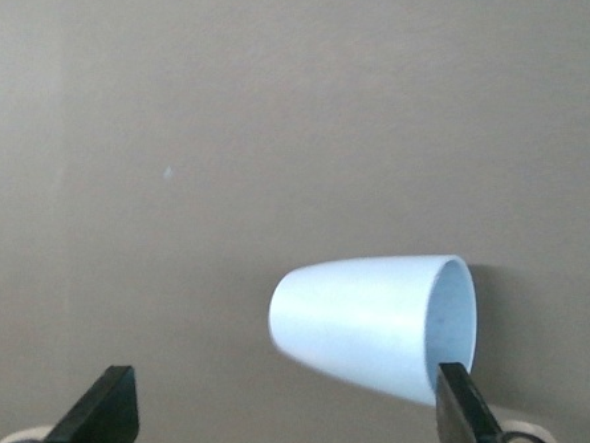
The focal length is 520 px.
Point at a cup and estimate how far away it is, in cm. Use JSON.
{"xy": [369, 322], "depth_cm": 25.6}
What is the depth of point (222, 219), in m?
0.393
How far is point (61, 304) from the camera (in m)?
0.497
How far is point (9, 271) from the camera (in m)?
0.538
